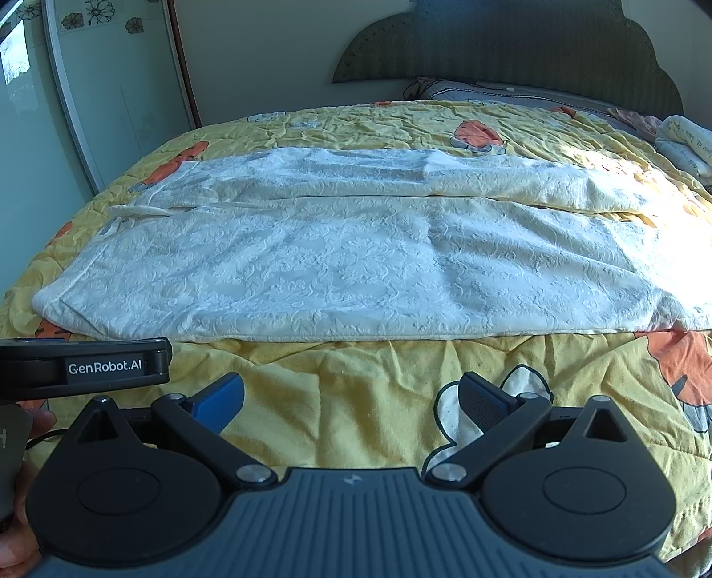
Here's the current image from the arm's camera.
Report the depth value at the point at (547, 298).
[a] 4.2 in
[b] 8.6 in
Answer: b
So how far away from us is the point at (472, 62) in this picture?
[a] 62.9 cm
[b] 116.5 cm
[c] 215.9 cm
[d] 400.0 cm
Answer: b
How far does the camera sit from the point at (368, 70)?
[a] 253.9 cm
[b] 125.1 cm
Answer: b
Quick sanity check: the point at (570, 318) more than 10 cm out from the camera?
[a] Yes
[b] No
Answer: a
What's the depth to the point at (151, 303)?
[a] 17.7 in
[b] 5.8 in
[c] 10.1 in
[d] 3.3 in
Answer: c
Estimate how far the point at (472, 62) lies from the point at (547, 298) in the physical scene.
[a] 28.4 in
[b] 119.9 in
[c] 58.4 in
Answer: c
